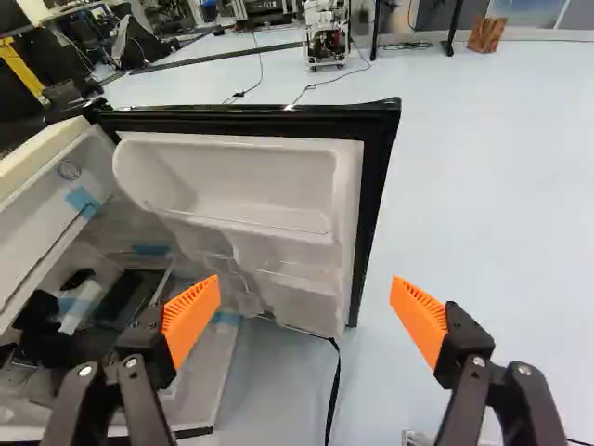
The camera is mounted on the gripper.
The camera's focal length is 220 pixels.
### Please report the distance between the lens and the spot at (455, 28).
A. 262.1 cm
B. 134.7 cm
A

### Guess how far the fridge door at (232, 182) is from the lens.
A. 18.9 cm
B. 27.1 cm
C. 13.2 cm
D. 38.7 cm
D

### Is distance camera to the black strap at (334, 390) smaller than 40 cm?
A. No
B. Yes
A

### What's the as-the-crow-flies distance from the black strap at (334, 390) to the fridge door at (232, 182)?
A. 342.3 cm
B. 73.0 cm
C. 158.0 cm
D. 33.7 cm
B

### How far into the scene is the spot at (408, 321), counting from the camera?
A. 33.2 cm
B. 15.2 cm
B

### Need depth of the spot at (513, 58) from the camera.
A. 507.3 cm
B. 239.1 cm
B

